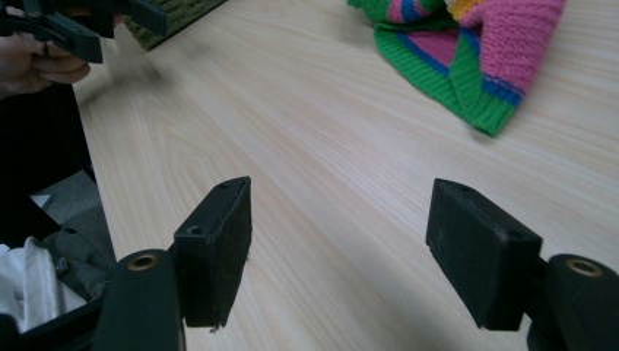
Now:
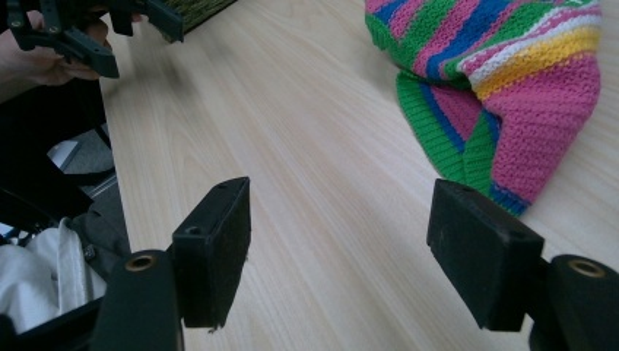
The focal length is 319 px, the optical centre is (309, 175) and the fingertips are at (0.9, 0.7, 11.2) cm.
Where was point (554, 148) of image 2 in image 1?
[536, 37]
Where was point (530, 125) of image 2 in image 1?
[510, 15]
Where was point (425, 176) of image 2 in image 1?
[417, 102]
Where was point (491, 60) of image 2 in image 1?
out of view
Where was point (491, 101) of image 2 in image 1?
[468, 15]
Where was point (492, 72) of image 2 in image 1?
out of view
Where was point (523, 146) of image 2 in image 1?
[507, 35]
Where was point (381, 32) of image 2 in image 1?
out of view
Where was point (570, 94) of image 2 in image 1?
out of view
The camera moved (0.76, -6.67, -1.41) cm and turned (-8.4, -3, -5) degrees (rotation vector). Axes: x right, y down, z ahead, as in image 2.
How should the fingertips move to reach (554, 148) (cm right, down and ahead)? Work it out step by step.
Same point in image 1: (536, 37)
Lens distortion: small
With the camera's turn undone = (536, 37) rotated by (8.4, 3, 5) degrees = (596, -6)
Disparity in y = -6 - 148 = -154 px
Pixels from centre = -6 - 175 = -181 px
Depth = (focal length * move down - pixels from centre * move ahead) / disparity = (319 * (-6.67) - (-181) * (-1.41)) / (-154) = (-2127.73 - 255.21) / (-154) = -2382.94 / (-154) = 15.5 cm
Right of the camera: about 12.1 cm
Down from the camera: about -1.3 cm
Offset = (right, down, depth) - fingertips = (12.1, -1.3, 15.5) - (0.9, 0.7, 11.2) = (11.2, -2.0, 4.3) cm
Between the fingers? no
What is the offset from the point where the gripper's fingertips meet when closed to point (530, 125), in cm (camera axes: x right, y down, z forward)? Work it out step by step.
Same point in image 1: (510, 15)
Lens distortion: small
With the camera's turn undone = (510, 15) rotated by (8.4, 3, 5) degrees = (571, -34)
Disparity in y = -34 - 125 = -159 px
Pixels from centre = -34 - 175 = -209 px
Depth = (focal length * move down - pixels from centre * move ahead) / disparity = (319 * (-6.67) - (-209) * (-1.41)) / (-159) = (-2127.73 - 294.69) / (-159) = -2422.42 / (-159) = 15.2 cm
Right of the camera: about 10.7 cm
Down from the camera: about -2.4 cm
Offset = (right, down, depth) - fingertips = (10.7, -2.4, 15.2) - (0.9, 0.7, 11.2) = (9.8, -3.1, 4.0) cm
Between the fingers? no
